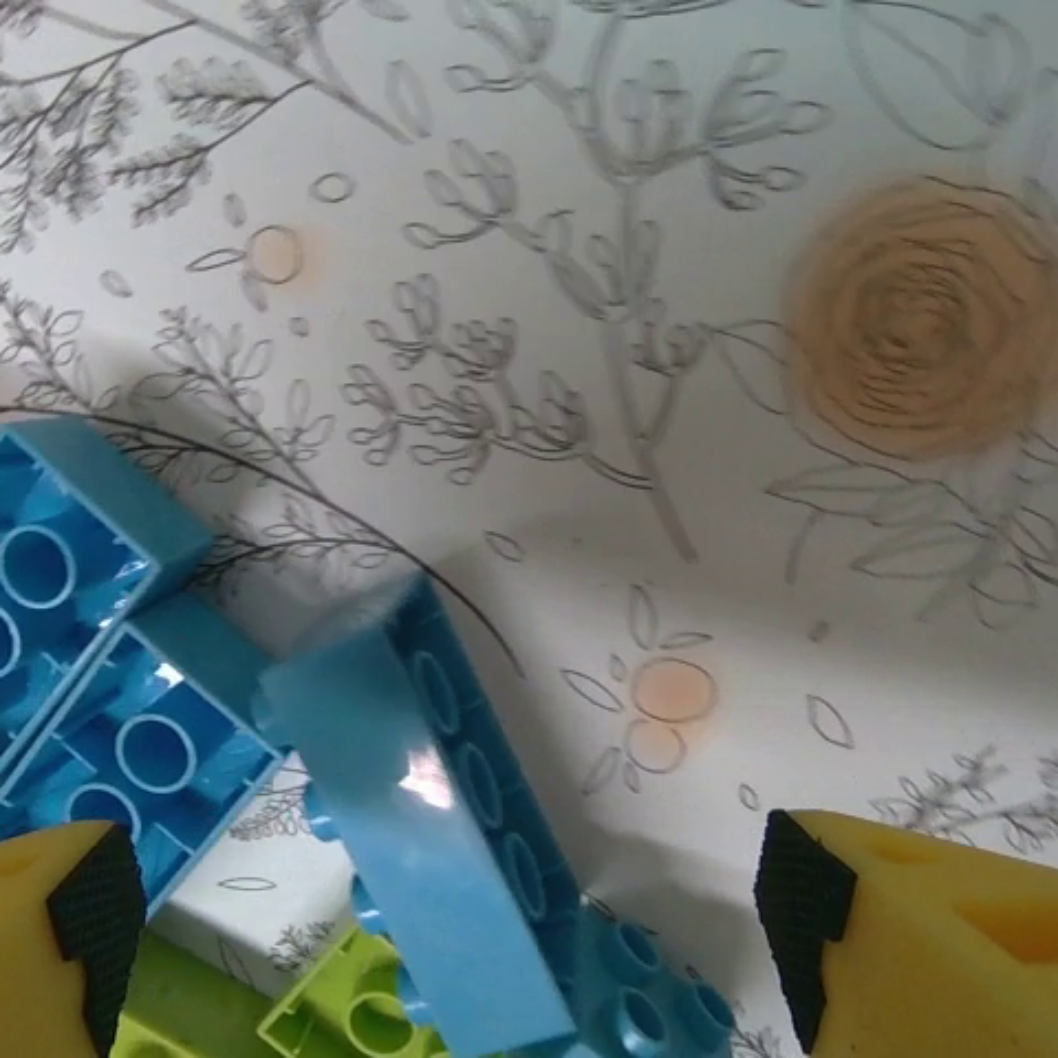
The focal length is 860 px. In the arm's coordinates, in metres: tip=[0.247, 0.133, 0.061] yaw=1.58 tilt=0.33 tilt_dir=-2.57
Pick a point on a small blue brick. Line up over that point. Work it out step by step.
Small blue brick: at (58, 534)
Spot straight below the gripper: (478, 764)
Gap right in the picture ≈ -0.063 m
Gap up in the picture ≈ 0.030 m
Picture right, in the arm's axes = (cos(yaw), sin(yaw)) = (cos(1.58), sin(1.58)) = (-0.009, 1.000)
Picture up, in the arm's axes = (-sin(yaw), cos(yaw)) = (-1.000, -0.009)
Move = gap right × picture right + gap up × picture up = -0.063 × (-0.009, 1.000) + 0.030 × (-1.000, -0.009) = (-0.029, -0.063) m
Goal = tip + move = (0.247, 0.133) + (-0.029, -0.063) = (0.218, 0.070) m
Distance to move = √((-0.029)² + (-0.063)²) = 0.069 m
Already lined up (within 0.02 m)? 0.069 ≥ 0.02, so no
